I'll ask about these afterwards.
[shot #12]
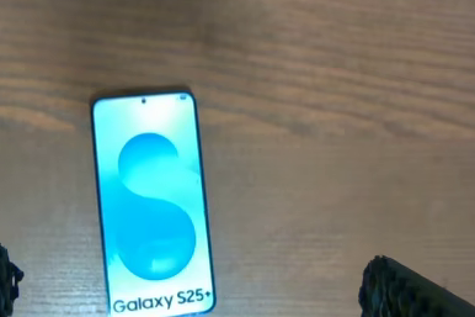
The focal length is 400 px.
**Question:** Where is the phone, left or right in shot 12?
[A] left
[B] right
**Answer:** [A]

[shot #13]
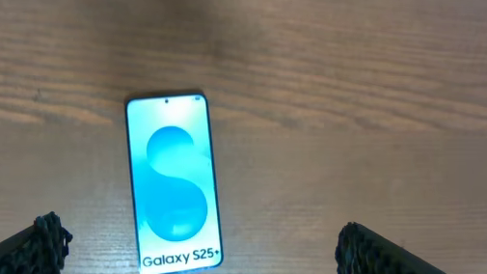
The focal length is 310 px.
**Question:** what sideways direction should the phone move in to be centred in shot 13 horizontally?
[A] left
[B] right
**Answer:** [B]

